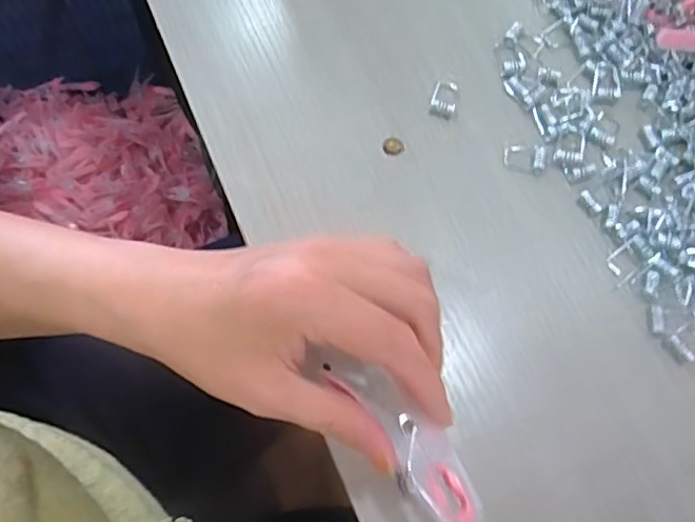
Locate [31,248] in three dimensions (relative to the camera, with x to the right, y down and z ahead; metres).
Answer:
(-0.145, -0.006, 0.271)

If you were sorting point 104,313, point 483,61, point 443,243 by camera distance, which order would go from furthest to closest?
point 483,61
point 443,243
point 104,313

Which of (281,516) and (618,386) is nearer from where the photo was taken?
(618,386)

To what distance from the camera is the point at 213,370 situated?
0.236 metres

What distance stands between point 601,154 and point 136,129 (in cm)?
85.5

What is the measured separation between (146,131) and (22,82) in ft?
0.918

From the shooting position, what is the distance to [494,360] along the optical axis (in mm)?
291

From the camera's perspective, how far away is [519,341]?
0.295 meters

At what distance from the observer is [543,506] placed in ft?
0.890

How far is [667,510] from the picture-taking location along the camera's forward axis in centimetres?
26.8

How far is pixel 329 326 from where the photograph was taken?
0.701 ft

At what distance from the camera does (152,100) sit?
1.094 m

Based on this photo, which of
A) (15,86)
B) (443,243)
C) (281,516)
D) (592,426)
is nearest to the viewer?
(592,426)

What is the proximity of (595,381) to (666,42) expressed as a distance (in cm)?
19.7

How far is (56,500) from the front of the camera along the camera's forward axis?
0.303 meters

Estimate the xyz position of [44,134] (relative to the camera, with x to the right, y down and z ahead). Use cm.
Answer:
(-50.6, -21.2, 99.0)

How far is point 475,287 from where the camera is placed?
30.3 cm

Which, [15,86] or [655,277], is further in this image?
[15,86]

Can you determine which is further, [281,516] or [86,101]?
[86,101]

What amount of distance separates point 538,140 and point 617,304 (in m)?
0.099

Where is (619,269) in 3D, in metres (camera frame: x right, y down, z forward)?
(0.142, 0.005, 0.308)

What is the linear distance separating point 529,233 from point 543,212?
16 millimetres

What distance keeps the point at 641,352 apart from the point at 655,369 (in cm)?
1.0
